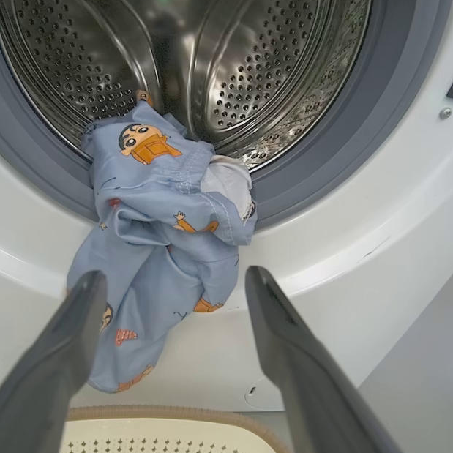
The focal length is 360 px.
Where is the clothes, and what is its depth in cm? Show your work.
Position in the image: (157, 230)
Edge pixels: (85, 239), (238, 256)
Size in pixels = √((238 - 85)² + (256 - 239)²) = 154 px
Physical size ≈ 11.6 cm
Depth = focal length · physical size / size in pixels = 360 · 11.6 / 154 = 27.1 cm
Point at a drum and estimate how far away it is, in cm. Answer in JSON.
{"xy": [187, 41], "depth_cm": 53.7}
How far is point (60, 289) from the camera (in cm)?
32.3
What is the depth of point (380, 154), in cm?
29.3
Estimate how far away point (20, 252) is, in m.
0.308
